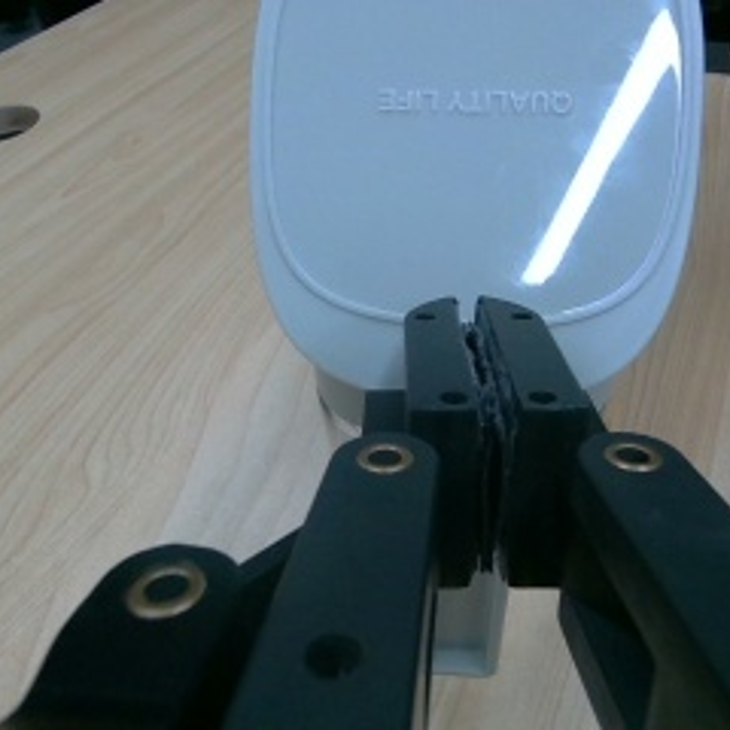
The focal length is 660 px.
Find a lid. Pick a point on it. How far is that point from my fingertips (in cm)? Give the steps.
Where the fingertips would meet: at (479, 377), depth ≈ 11.2 cm
Lid: at (476, 150), depth ≈ 12.8 cm
Ahead = object depth - fingertip depth = 12.8 - 11.2 = 1.6 cm
Right of the fingertips ≈ 0.1 cm
Down from the fingertips ≈ -4.4 cm
Straight-line distance = √(ahead² + right² + down²) = √(1.6² + 0.1² + (-4.4)²) = 4.7 cm
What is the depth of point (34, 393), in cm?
25.5
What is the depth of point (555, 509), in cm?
8.4
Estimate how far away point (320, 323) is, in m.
0.132
